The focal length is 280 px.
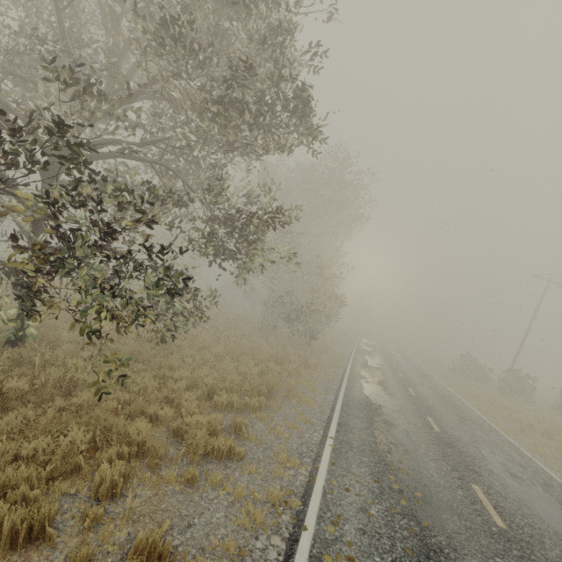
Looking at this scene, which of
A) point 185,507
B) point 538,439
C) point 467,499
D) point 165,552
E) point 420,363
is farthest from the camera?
point 420,363

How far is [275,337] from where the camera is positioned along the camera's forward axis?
2308 centimetres

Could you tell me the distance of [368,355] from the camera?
2709 cm

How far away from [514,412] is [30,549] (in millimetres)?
23395

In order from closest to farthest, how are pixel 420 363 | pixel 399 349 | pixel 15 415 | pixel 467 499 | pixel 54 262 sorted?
pixel 54 262
pixel 15 415
pixel 467 499
pixel 420 363
pixel 399 349

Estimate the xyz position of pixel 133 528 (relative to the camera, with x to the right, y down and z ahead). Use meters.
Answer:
(-2.05, 3.44, 3.91)

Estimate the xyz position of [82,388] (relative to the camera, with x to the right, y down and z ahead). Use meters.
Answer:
(-5.03, 2.72, 7.11)

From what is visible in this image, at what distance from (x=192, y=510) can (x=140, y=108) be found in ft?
25.0

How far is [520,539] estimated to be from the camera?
5426 millimetres

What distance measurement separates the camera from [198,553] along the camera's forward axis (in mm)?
3795

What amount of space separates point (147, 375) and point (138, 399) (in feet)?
2.40

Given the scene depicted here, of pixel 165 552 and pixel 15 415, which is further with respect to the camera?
pixel 15 415

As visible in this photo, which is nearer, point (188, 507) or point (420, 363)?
point (188, 507)

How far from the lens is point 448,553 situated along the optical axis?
4605mm

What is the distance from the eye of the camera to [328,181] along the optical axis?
2375 centimetres

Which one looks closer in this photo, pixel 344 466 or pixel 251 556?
pixel 251 556

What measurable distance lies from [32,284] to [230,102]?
5759mm

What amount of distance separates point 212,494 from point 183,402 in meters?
2.88

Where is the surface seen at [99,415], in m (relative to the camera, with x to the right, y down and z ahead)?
(-3.57, 2.66, 5.54)

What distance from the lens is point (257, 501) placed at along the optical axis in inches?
197

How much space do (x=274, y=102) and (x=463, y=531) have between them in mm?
9865

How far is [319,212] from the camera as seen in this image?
24.0 meters

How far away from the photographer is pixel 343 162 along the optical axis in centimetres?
2272
